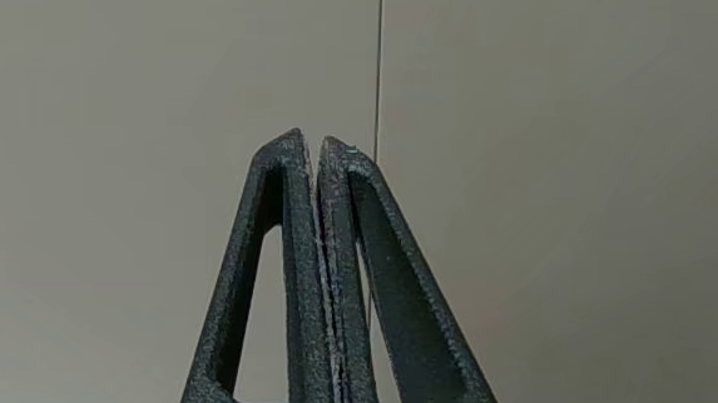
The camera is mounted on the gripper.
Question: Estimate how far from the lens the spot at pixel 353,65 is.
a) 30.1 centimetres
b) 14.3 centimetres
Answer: a)

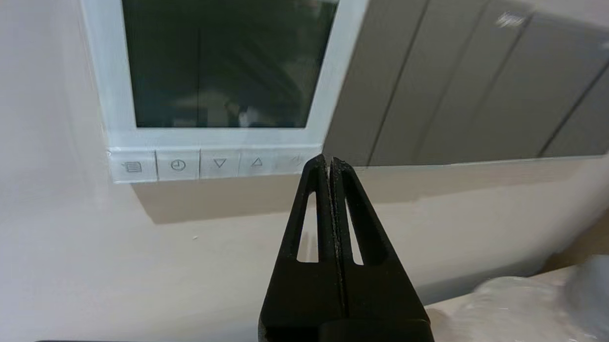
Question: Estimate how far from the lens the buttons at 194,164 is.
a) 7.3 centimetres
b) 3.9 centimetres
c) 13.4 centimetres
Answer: c)

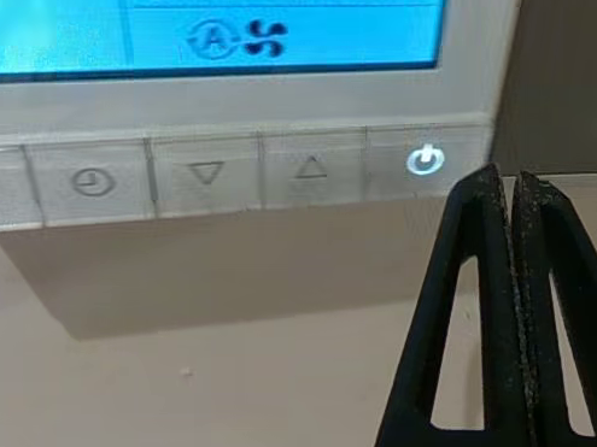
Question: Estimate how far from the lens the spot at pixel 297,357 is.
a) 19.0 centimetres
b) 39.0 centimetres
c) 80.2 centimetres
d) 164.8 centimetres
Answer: a)

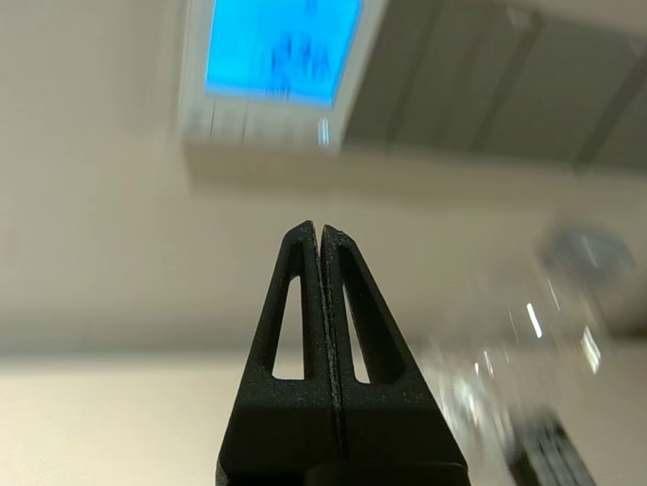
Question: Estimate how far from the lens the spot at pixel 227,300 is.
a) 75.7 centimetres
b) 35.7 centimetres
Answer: b)

